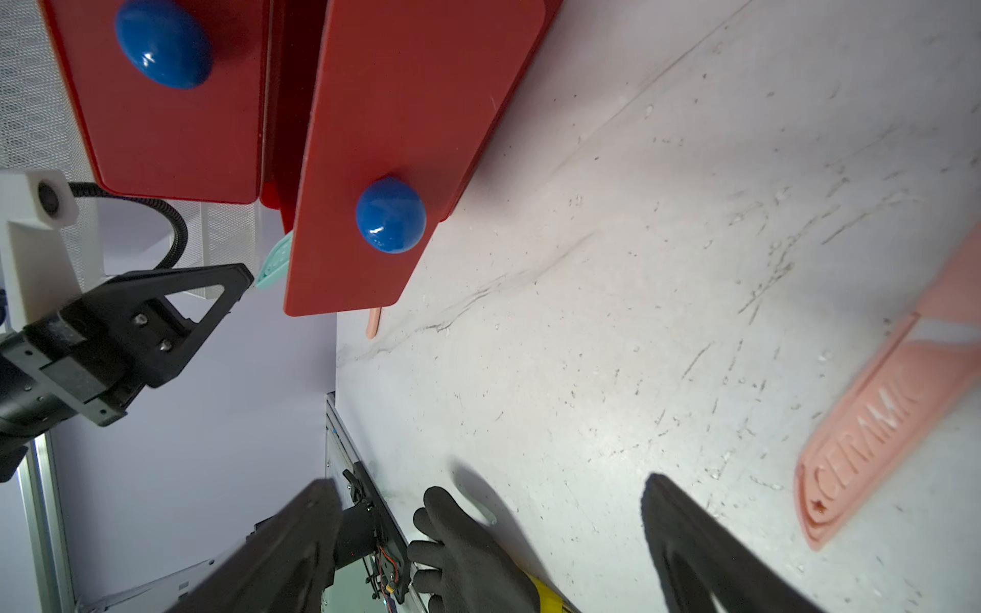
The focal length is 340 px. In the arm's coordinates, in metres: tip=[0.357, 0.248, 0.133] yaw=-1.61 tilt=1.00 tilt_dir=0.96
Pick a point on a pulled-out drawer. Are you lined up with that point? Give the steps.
Pulled-out drawer: pixel (403, 96)
Where the gripper would land if lowered vertically: (680, 414)
Offset right in the picture ≈ -0.049 m
Offset up in the picture ≈ 0.125 m
Picture right, in the arm's axes = (cos(yaw), sin(yaw)) = (cos(-1.61), sin(-1.61)) = (-0.039, -0.999)
Picture up, in the arm's axes = (-sin(yaw), cos(yaw)) = (0.999, -0.039)
Move = offset right × picture right + offset up × picture up = -0.049 × (-0.039, -0.999) + 0.125 × (0.999, -0.039) = (0.127, 0.044) m
Target = tip + move = (0.357, 0.248) + (0.127, 0.044) = (0.484, 0.292) m
Length of the move = √(0.127² + 0.044²) = 0.134 m
Lined up (within 0.02 m)? 0.134 ≥ 0.02, so no
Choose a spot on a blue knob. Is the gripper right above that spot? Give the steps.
Blue knob: pixel (390, 215)
Where the gripper would land if lowered vertically: (680, 414)
Offset right in the picture ≈ -0.072 m
Offset up in the picture ≈ 0.086 m
Picture right, in the arm's axes = (cos(yaw), sin(yaw)) = (cos(-1.61), sin(-1.61)) = (-0.039, -0.999)
Picture up, in the arm's axes = (-sin(yaw), cos(yaw)) = (0.999, -0.039)
Move = offset right × picture right + offset up × picture up = -0.072 × (-0.039, -0.999) + 0.086 × (0.999, -0.039) = (0.089, 0.069) m
Target = tip + move = (0.357, 0.248) + (0.089, 0.069) = (0.446, 0.317) m
Length of the move = √(0.089² + 0.069²) = 0.113 m
Lined up (within 0.02 m)? 0.113 ≥ 0.02, so no
